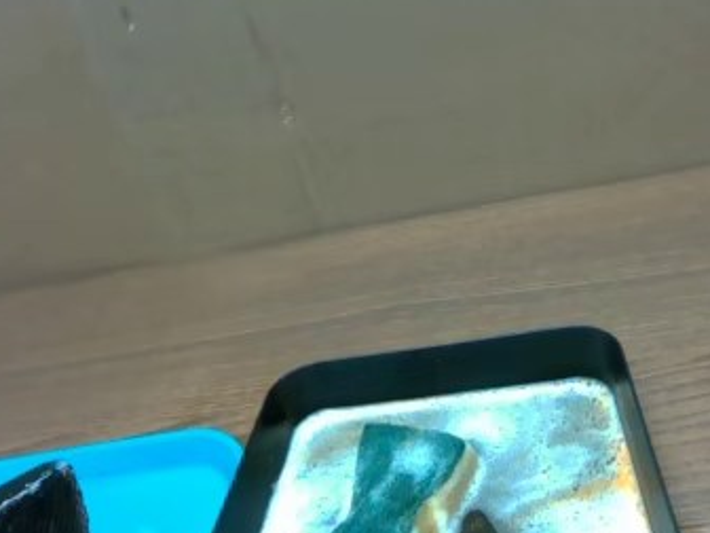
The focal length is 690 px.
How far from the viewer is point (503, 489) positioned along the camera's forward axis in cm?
30.5

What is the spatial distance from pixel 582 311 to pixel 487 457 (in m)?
0.149

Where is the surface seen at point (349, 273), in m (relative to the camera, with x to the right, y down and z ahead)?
(-0.003, 0.006, 0.567)

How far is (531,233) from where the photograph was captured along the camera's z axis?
54.4cm

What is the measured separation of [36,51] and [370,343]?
0.398 metres

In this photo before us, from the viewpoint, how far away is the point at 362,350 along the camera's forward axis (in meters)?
0.462

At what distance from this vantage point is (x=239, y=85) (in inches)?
23.47

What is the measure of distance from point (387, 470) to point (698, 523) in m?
0.132

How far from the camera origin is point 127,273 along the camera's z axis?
69.9 centimetres

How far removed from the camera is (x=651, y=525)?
270mm

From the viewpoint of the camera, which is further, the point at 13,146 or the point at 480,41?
the point at 13,146

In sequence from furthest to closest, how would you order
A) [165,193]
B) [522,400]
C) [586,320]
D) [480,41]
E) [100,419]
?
[165,193] → [480,41] → [100,419] → [586,320] → [522,400]

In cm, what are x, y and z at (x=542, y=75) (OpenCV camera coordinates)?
(15.5, -15.8, 55.1)

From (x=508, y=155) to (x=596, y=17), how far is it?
0.133 metres

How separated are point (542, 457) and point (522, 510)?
0.032 meters

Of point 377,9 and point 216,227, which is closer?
point 377,9

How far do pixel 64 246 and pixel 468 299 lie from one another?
440 mm

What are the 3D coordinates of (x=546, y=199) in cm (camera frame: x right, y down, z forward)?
(16.8, -5.8, 58.9)

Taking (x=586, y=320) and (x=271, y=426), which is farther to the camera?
(x=586, y=320)

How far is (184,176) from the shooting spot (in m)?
0.650

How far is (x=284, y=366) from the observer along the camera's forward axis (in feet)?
1.553

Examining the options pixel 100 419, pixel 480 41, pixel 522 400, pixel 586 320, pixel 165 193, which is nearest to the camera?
pixel 522 400

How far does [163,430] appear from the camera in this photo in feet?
1.458
